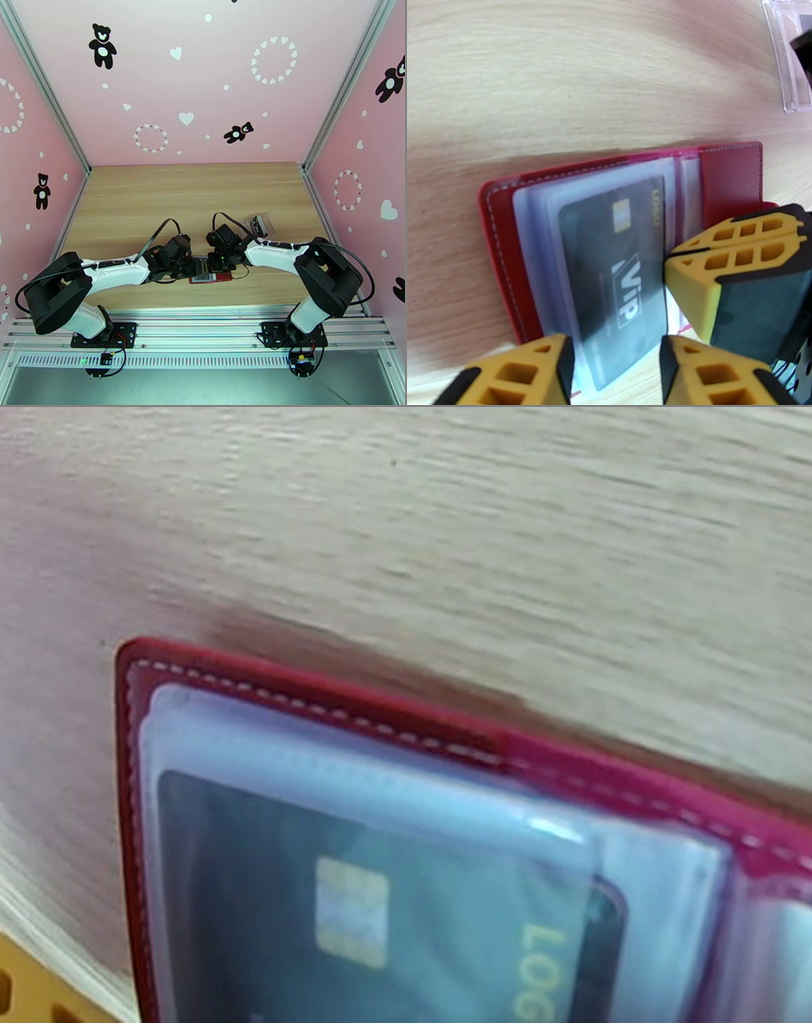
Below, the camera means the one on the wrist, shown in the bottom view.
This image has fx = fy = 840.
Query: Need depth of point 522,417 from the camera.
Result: About 7.6 cm.
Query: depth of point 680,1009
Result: About 7.0 cm.
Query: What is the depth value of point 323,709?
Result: About 9.0 cm.
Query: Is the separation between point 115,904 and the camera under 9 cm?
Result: No.
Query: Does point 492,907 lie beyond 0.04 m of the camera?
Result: Yes.
